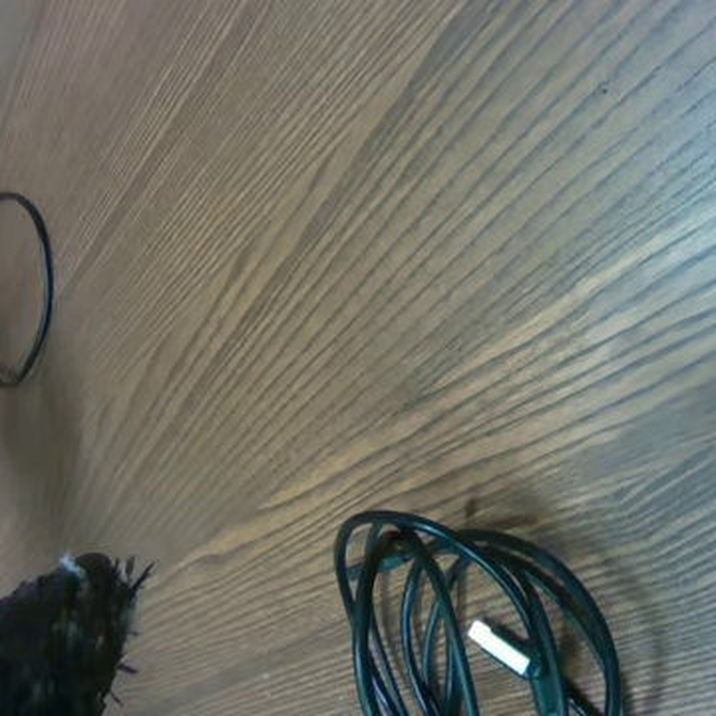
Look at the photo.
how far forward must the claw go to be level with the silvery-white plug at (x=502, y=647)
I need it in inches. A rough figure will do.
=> About 5 inches.
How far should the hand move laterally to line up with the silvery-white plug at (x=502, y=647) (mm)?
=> 19 millimetres to the right.
